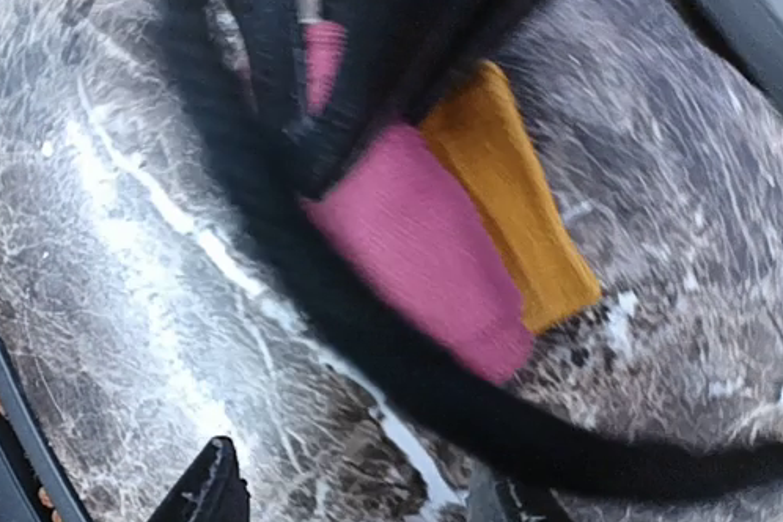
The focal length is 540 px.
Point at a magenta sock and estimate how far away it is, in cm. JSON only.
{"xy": [398, 216], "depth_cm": 10.8}
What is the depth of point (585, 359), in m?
0.146
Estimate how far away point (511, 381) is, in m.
0.146
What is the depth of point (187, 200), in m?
0.148
